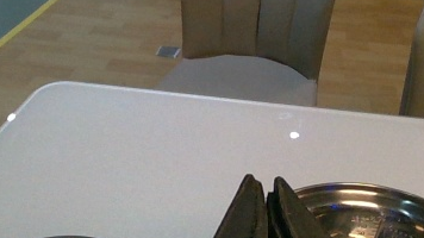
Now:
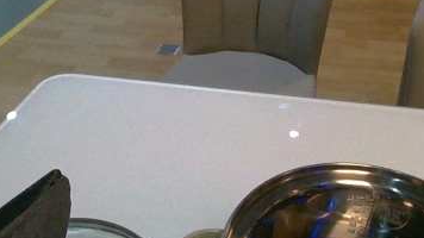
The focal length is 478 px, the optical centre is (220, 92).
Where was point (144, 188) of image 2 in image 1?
[141, 203]
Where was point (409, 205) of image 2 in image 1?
[420, 229]
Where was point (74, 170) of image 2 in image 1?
[68, 184]
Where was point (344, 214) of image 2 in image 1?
[348, 235]
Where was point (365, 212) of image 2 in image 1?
[370, 234]
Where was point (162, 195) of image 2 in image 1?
[159, 210]
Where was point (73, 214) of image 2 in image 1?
[67, 233]
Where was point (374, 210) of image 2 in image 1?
[380, 231]
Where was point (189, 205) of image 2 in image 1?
[188, 220]
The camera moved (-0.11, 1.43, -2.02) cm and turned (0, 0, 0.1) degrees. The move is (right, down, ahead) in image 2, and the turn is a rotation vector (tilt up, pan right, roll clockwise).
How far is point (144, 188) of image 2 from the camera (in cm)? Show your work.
In image 1: (141, 203)
Lens distortion: small
Without the rotation = (141, 203) rotated by (0, 0, -0.1) degrees = (141, 203)
Disparity in y = 203 − 188 = 15 px
Pixels from centre = 203 − 92 = 111 px
Depth = (focal length × move down − pixels from centre × move ahead) ÷ disparity = (478 × 1.43 − 111 × (-2.02)) ÷ 15 = (683.54 − (-224.22)) ÷ 15 = 907.76 ÷ 15 = 60.5 cm
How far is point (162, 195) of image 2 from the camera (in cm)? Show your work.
In image 1: (159, 210)
Lens distortion: small
Without the rotation = (159, 210) rotated by (0, 0, -0.1) degrees = (159, 210)
Disparity in y = 210 − 195 = 15 px
Pixels from centre = 210 − 92 = 118 px
Depth = (focal length × move down − pixels from centre × move ahead) ÷ disparity = (478 × 1.43 − 118 × (-2.02)) ÷ 15 = (683.54 − (-238.36)) ÷ 15 = 921.9 ÷ 15 = 61.5 cm
